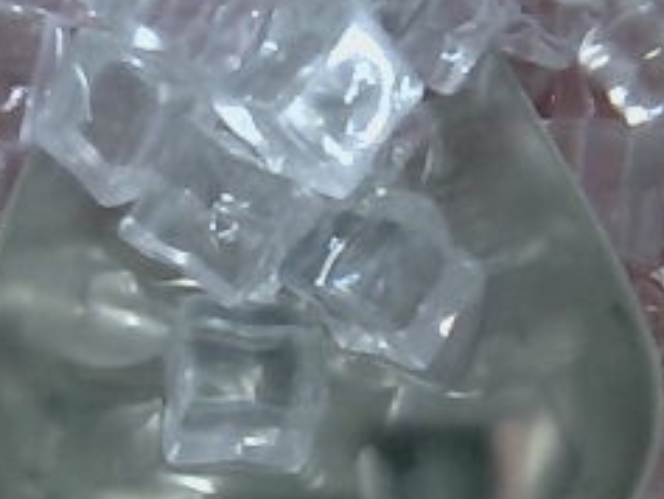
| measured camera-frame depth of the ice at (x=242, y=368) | 17.0 cm |
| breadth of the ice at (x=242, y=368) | 2.1 cm |
